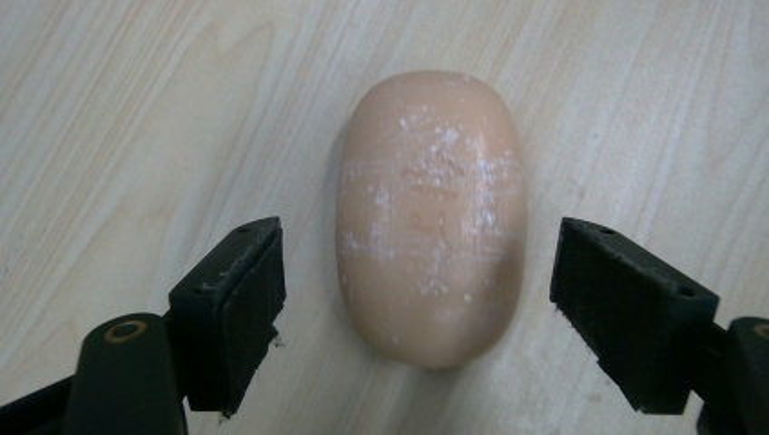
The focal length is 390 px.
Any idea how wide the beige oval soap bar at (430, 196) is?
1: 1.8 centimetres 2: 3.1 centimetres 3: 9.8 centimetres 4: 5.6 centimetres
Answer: 4
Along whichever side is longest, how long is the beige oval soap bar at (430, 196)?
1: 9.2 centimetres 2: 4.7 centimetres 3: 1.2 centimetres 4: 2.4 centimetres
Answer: 1
